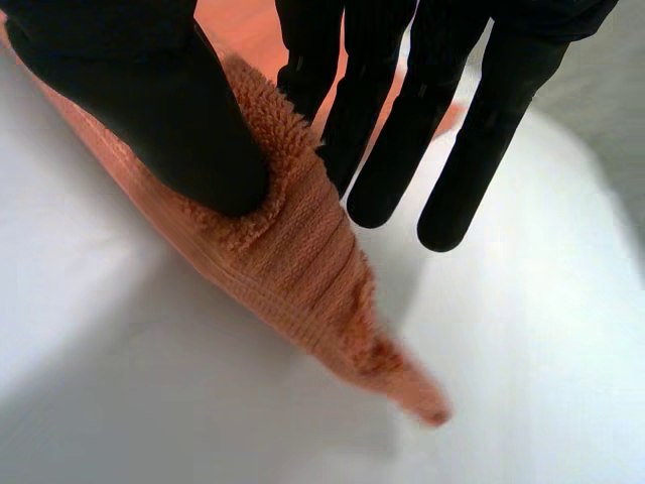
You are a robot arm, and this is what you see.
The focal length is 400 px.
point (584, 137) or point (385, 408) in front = Point (385, 408).
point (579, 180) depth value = 43 cm.
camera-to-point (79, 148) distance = 16 cm.
